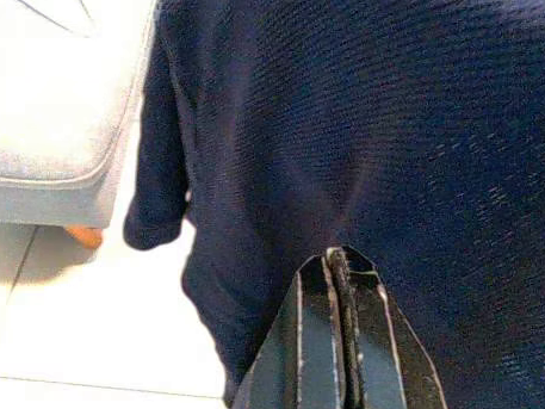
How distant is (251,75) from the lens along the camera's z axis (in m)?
0.13

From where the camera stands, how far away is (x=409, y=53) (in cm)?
9.2

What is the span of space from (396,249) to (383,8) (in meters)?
0.05

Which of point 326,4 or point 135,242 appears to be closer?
point 326,4

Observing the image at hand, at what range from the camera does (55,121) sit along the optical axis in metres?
0.58

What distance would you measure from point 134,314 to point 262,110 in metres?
0.77

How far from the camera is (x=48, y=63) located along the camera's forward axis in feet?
2.07

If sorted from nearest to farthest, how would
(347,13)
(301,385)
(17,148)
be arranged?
(301,385) < (347,13) < (17,148)

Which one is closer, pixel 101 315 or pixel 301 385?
pixel 301 385

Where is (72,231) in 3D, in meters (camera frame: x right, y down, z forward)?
(-0.335, 0.045, 0.809)

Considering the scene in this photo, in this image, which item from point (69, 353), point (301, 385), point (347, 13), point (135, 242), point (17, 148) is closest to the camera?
point (301, 385)

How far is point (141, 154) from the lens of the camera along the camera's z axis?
0.764 feet

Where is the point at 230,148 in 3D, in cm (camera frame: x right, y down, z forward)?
(-1.4, -1.9, 15.8)

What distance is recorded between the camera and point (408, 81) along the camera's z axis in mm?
94

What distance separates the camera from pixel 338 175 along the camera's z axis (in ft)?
0.41

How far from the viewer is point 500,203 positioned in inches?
3.46

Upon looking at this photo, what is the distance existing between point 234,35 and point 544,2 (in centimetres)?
8.5

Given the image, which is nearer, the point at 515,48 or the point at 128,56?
the point at 515,48

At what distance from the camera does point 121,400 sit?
0.76 m

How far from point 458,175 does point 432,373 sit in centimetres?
3.9

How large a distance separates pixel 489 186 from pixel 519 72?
22mm

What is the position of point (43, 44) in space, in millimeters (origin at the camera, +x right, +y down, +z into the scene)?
(-306, -214, 646)

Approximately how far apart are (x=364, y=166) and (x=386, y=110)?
16 millimetres
